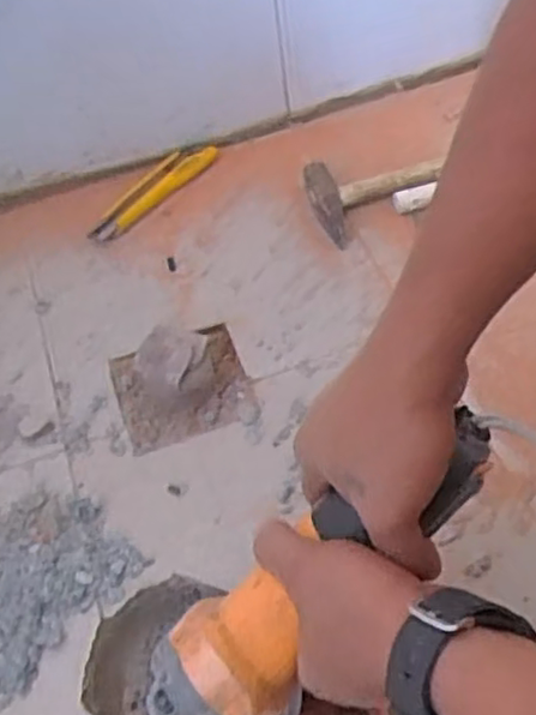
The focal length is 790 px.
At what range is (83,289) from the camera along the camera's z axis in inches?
29.82

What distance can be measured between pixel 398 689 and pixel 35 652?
301 millimetres

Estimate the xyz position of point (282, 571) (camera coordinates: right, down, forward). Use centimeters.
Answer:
(0.7, 10.6, 39.7)

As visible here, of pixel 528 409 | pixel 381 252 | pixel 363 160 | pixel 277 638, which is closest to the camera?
pixel 277 638

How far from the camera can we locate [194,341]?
636 mm

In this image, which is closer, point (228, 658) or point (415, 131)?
point (228, 658)

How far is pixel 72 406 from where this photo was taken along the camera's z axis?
0.672m

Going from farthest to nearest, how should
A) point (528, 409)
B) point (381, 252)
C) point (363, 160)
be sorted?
point (363, 160) > point (381, 252) > point (528, 409)

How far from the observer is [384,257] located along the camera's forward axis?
73.2cm

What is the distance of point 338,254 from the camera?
739 millimetres

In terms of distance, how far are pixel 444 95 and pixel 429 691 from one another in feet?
2.292

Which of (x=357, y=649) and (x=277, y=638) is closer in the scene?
(x=357, y=649)

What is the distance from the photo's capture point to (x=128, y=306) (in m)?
0.734

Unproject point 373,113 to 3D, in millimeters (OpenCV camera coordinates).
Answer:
(117, -272, 867)

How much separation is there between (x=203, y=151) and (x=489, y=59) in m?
0.585

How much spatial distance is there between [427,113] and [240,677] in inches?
25.07

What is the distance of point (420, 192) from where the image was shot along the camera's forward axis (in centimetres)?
74.5

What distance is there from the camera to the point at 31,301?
0.757m

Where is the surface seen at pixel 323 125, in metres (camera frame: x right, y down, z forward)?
(0.061, -0.258, 0.871)

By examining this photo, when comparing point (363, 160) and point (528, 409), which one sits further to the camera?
point (363, 160)

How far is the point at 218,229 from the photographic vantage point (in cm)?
78.5

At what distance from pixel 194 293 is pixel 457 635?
478 millimetres

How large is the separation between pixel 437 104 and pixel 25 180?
1.468 ft
